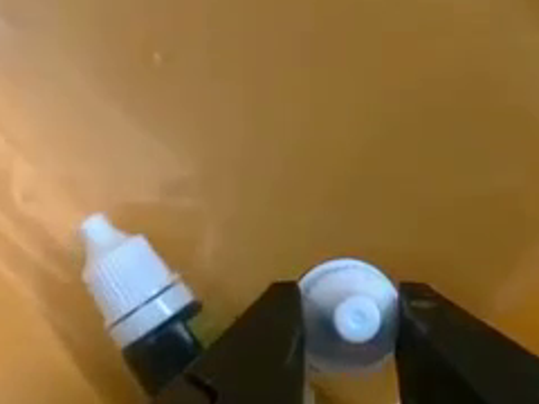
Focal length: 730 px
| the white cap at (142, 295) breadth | 1.5 centimetres |
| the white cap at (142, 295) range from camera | 13.8 centimetres |
